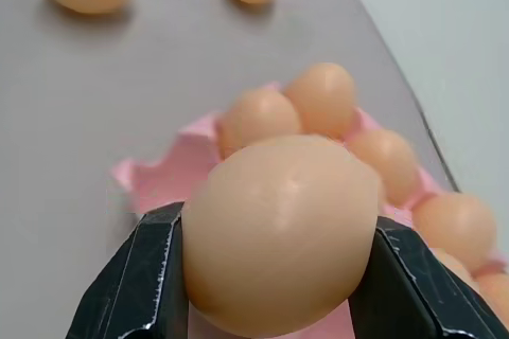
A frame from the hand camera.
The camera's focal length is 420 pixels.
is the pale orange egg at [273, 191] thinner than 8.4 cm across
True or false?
True.

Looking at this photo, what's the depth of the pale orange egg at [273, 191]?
The camera is 7.9 cm from the pale orange egg at [273, 191].

